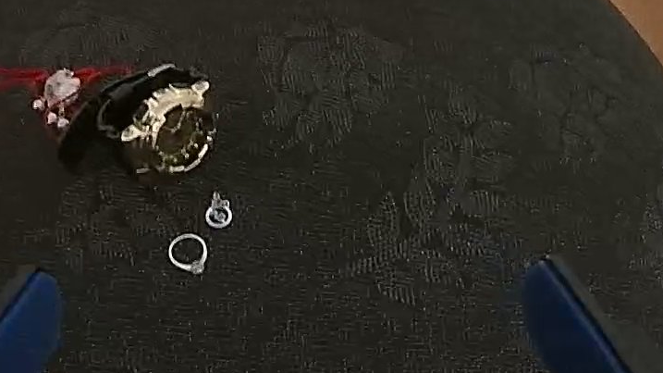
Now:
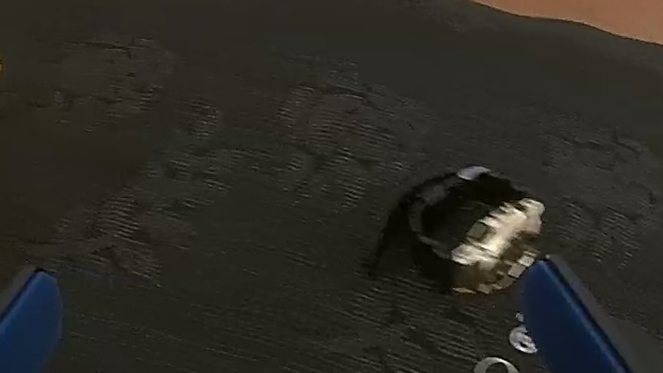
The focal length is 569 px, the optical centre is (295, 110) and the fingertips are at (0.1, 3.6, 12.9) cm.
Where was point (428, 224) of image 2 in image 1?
[112, 116]
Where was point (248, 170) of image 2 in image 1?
out of view
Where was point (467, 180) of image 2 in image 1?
[152, 76]
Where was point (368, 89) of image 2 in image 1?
[94, 20]
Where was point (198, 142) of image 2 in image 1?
out of view
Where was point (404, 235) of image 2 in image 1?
[101, 132]
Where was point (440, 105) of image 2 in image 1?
[155, 23]
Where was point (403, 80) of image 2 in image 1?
[126, 7]
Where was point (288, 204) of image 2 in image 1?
[17, 122]
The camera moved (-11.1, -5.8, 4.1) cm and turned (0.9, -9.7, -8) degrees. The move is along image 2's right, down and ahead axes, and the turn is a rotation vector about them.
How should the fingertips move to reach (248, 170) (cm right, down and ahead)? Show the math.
Same point in image 1: out of view, so can't triangulate
Depth ≈ 31.7 cm
Right of the camera = (x − centre x) × depth / focal length = (248 − 295) × 31.7 / 569 = -2.6 cm
Down from the camera = (y − centre y) × depth / focal length = (170 − 110) × 31.7 / 569 = 3.3 cm
From the fingertips = (right, down, depth) − fingertips = (-2.6, 3.3, 31.7) − (0.1, 3.6, 12.9) = (-2.7, -0.3, 18.8) cm
Between the fingers? no
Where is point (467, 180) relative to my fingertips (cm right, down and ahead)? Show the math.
Same point in image 1: (152, 76)
Lens distortion: small
With the camera's turn undone = (152, 76) rotated by (-0.9, 9.7, 8) degrees = (256, 73)
Disparity in x = 256 − 467 = -211 px
Pixels from centre = 256 − 295 = -39 px
Depth = (focal length × move right − pixels from centre × move ahead) / disparity = (569 × (-11.1) − (-39) × 4.1) / (-211) = (-6315.9 − (-159.9)) / (-211) = -6156 / (-211) = 29.2 cm
Right of the camera ≈ 9.1 cm
Down from the camera ≈ 3.7 cm
From the fingertips = (right, down, depth) − fingertips = (9.1, 3.7, 29.2) − (0.1, 3.6, 12.9) = (9.0, 0.1, 16.3) cm
Between the fingers? no
